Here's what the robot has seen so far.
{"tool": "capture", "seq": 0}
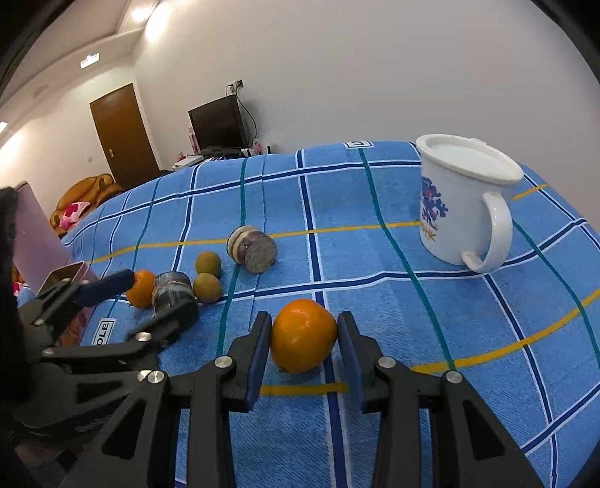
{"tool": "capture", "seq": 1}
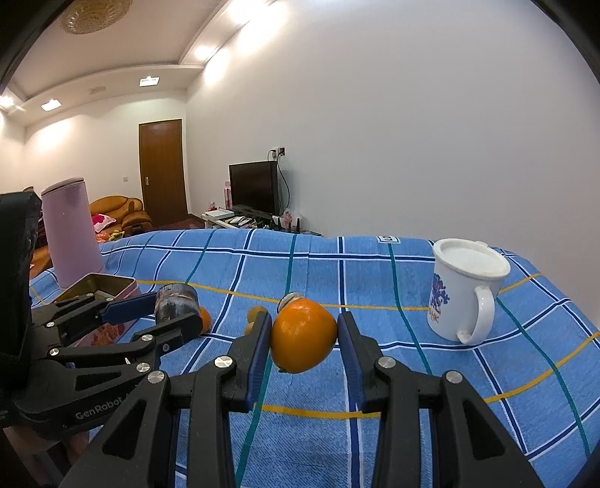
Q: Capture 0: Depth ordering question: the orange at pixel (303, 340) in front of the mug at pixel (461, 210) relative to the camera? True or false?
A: true
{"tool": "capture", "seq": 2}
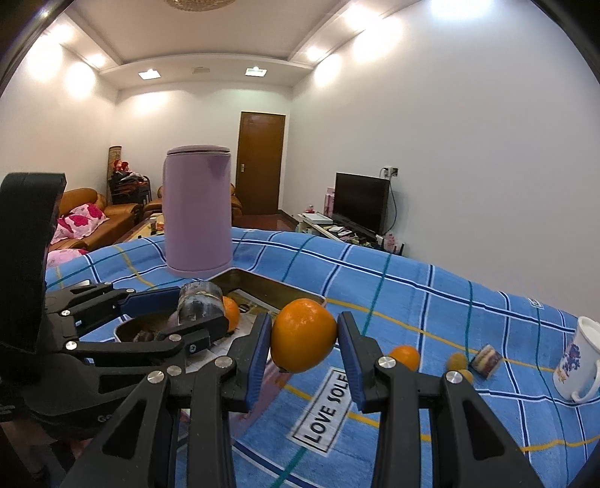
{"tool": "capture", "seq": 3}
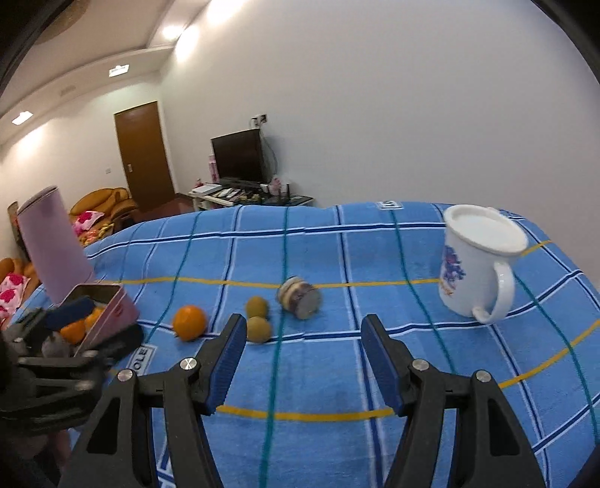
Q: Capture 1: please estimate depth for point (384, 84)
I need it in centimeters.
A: 95.3 cm
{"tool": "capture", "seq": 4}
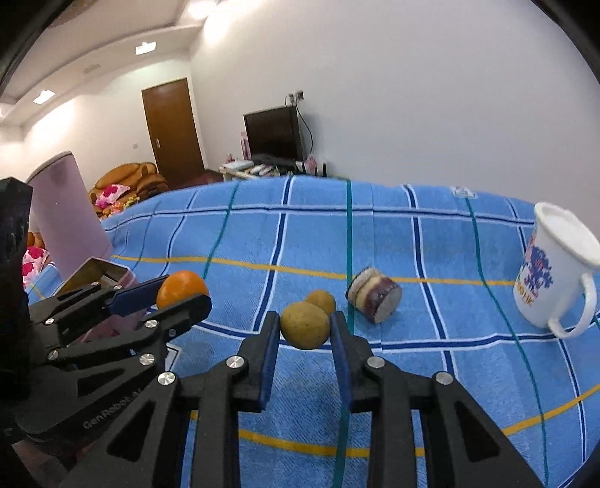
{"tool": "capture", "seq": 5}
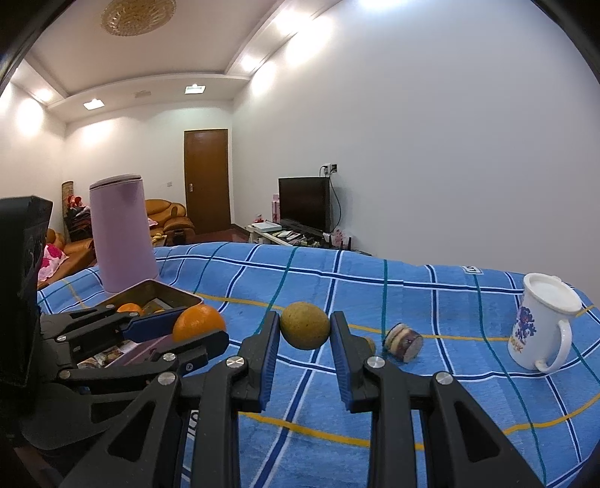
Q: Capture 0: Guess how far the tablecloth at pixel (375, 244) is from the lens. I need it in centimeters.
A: 20.8 cm
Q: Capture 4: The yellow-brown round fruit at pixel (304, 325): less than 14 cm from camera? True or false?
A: true
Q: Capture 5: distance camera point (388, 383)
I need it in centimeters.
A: 6.5 cm
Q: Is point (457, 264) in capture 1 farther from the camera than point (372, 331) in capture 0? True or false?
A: true
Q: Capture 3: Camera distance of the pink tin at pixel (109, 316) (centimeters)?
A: 19.3 cm
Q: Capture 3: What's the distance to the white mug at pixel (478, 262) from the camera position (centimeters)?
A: 16.2 cm
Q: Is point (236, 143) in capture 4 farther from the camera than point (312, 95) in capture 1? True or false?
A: true
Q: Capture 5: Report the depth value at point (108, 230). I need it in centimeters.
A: 30.2 cm
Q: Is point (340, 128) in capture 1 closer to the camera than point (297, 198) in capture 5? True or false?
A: true
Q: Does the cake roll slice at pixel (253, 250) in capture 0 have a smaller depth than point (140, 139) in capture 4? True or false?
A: true
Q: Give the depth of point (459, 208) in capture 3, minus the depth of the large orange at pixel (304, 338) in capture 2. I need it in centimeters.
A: 10.0 cm
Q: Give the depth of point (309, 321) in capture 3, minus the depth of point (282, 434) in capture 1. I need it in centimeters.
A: 9.4 cm
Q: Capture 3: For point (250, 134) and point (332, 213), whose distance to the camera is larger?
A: point (250, 134)
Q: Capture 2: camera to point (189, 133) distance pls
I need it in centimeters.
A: 339.4 cm
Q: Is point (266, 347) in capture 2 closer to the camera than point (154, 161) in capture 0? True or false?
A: true
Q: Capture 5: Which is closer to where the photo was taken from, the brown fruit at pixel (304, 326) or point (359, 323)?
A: the brown fruit at pixel (304, 326)
